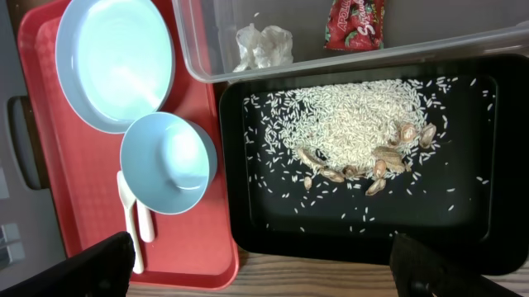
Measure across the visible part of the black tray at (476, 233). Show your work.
Real size ≈ 26.8 cm
Opposite edges: (226, 165), (515, 165)
Apparent size = 515 - 226 = 289 px
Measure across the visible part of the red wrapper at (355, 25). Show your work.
Real size ≈ 5.1 cm
Opposite edges: (326, 25), (382, 25)
Apparent size = 382 - 326 = 56 px
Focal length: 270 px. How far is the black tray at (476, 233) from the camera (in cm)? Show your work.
Distance = focal length * real size / apparent size = 270 * 26.8 / 289 = 25.0 cm
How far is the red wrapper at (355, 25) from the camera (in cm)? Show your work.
Distance = focal length * real size / apparent size = 270 * 5.1 / 56 = 24.6 cm
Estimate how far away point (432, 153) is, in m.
0.26
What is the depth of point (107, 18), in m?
0.35
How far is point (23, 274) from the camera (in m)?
0.40
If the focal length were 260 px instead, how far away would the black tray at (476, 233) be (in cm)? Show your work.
Distance = focal length * real size / apparent size = 260 * 26.8 / 289 = 24.1 cm
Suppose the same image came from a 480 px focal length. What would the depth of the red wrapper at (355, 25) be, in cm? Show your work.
Distance = focal length * real size / apparent size = 480 * 5.1 / 56 = 43.7 cm
